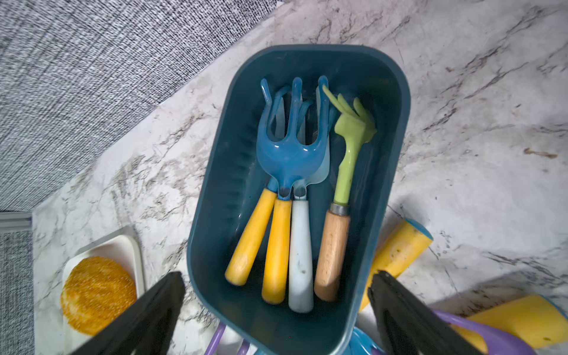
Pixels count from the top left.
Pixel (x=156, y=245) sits 0.32 m from the camera.
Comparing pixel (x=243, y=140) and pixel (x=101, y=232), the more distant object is pixel (x=101, y=232).
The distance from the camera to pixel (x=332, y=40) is 0.24 m.
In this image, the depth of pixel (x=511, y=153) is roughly 0.17 m.
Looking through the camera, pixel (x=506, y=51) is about 0.18 m away.
